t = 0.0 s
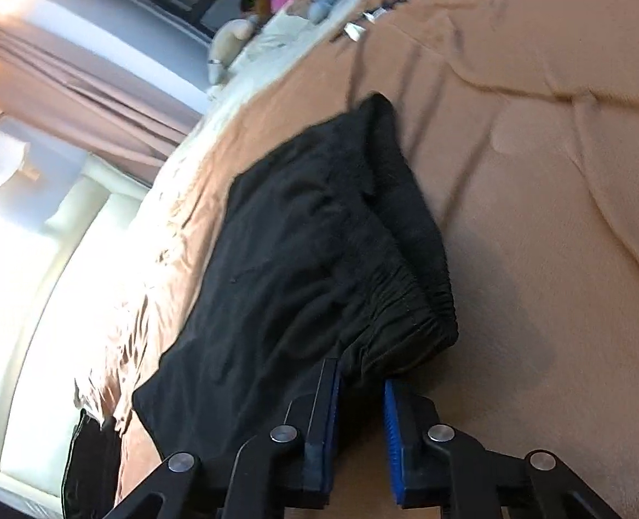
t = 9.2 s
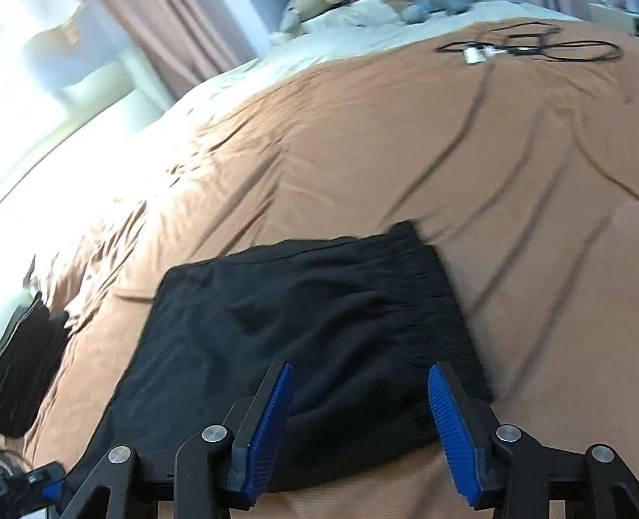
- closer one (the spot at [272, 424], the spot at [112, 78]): The spot at [272, 424]
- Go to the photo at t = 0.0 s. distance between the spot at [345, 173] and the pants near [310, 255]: 2 in
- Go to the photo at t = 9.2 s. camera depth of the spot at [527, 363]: 6 in
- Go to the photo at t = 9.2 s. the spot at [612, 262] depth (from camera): 6 in
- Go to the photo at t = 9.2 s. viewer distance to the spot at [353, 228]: 13 in
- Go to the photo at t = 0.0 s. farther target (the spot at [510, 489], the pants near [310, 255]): The pants near [310, 255]
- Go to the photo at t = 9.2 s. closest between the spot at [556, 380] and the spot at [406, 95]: The spot at [556, 380]
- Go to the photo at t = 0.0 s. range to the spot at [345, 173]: 7 in
